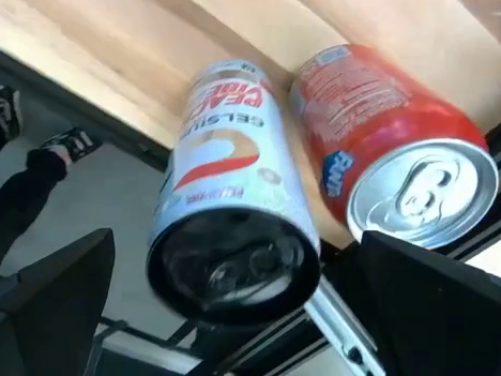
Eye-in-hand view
To fit around the red can at (390, 151), the fingers should spread 5.7 cm.
Out of the red can at (390, 151) and the white can at (232, 205), closest to the camera is the white can.
